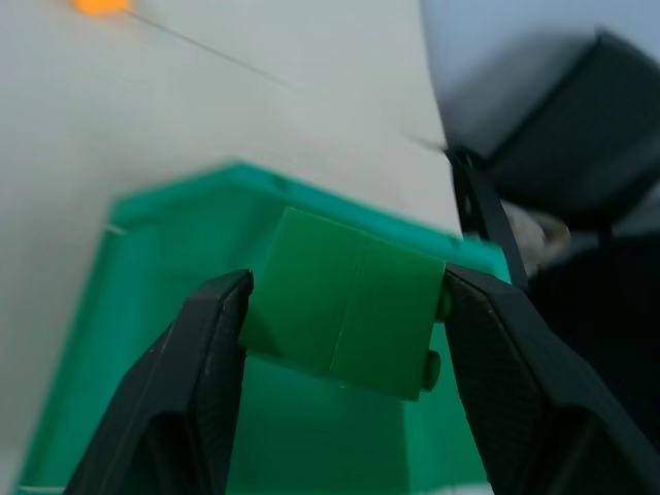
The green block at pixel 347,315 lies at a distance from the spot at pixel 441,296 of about 0.9 inches.
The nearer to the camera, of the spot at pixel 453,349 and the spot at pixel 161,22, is the spot at pixel 453,349.
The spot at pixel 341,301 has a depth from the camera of 3.5 inches.
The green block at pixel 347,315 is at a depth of 3.5 inches.
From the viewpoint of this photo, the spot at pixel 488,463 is 2.9 inches away.
